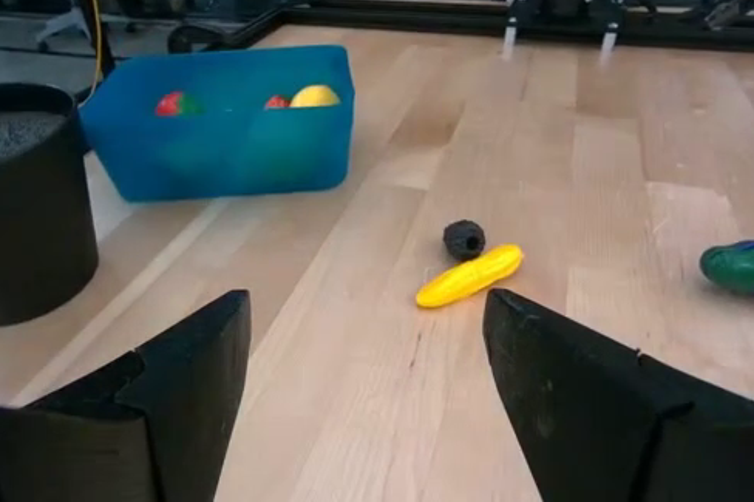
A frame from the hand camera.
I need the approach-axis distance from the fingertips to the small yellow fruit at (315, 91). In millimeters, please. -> 307 mm
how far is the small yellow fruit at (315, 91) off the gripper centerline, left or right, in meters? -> left: 0.017 m
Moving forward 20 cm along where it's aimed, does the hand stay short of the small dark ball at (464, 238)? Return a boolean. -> false
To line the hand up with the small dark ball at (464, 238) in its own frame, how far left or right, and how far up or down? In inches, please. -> right: 2.7 in and down: 1.7 in
